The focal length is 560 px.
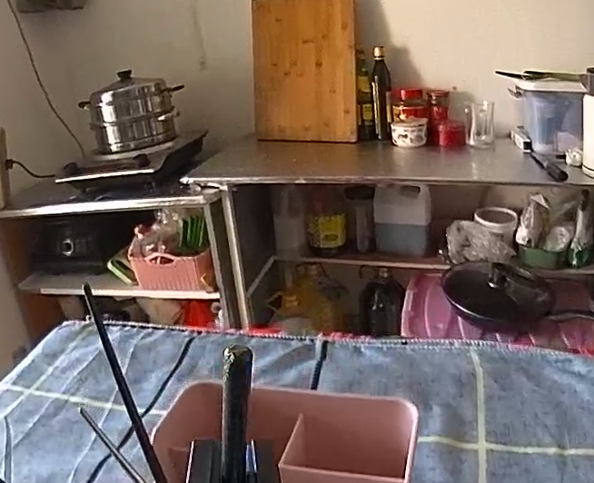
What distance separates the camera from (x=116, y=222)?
5.209ft

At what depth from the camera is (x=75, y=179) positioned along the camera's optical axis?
4.634 ft

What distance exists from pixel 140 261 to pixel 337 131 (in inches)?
26.00

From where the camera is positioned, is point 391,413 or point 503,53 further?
point 503,53

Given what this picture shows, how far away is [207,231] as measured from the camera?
1368mm

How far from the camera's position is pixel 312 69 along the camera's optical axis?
1563 mm

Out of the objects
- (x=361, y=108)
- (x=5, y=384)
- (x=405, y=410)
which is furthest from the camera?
(x=361, y=108)

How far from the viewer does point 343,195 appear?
1.621 meters

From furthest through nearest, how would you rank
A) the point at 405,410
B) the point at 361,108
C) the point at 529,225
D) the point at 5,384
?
the point at 361,108 > the point at 529,225 > the point at 5,384 > the point at 405,410

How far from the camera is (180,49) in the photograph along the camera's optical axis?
1.693 m

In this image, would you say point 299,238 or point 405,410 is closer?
point 405,410

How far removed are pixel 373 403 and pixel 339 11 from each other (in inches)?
54.96

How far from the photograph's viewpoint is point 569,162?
47.56 inches

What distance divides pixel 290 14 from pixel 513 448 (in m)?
1.397

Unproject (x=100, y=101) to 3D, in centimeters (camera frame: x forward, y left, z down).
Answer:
(145.0, 52.9, -40.0)

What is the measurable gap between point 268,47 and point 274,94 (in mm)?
145

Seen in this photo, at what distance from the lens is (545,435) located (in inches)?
18.04

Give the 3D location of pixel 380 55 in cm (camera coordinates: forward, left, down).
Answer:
(152.1, -24.3, -52.9)

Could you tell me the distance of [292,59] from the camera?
5.165 ft

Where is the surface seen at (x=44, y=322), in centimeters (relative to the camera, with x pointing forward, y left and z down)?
(169.6, 83.0, 25.5)

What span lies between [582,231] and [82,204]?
134.8 centimetres

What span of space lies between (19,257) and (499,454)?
1570mm
